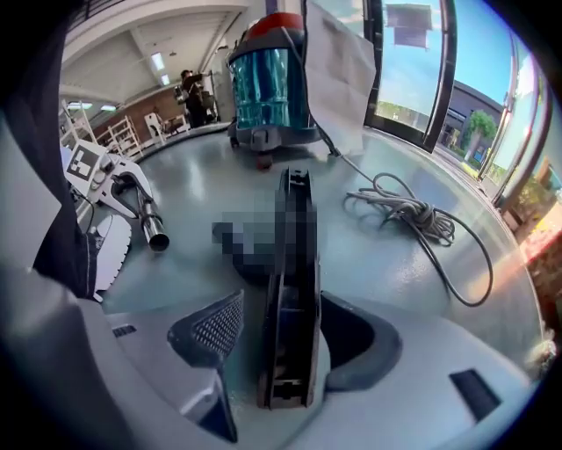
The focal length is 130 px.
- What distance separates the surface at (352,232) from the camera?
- About 19.9 cm.
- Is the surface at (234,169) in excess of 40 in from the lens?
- No.
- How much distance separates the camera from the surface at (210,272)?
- Depth: 15.7 cm.
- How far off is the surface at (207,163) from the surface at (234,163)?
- Around 11.5 cm, point to point.
